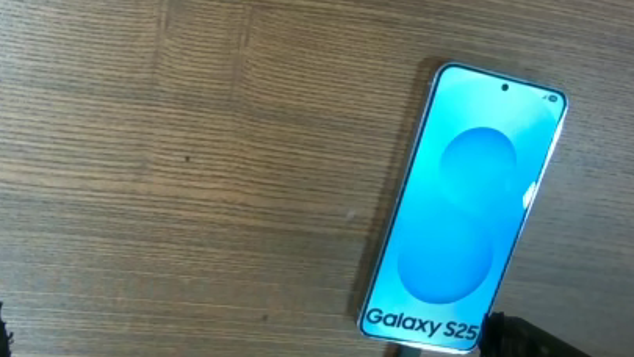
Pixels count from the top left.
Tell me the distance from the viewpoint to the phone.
About 24.4 centimeters.
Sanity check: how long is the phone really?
About 14.4 centimeters.
